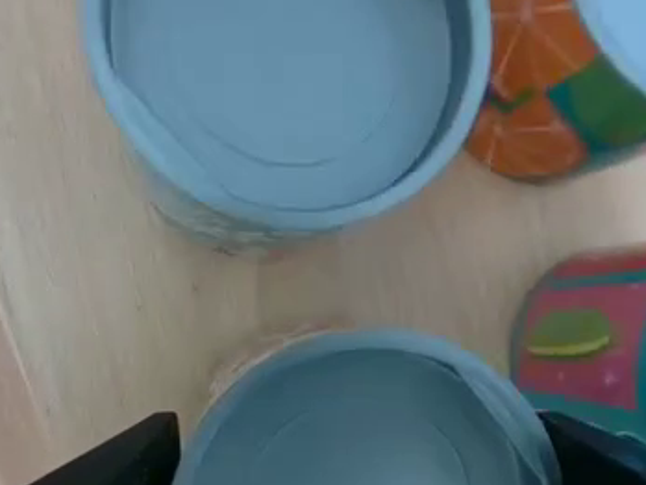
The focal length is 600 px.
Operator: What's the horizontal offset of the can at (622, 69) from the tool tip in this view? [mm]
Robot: 45 mm right
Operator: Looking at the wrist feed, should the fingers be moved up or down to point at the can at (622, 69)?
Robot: up
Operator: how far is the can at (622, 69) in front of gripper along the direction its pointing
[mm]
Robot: 20 mm
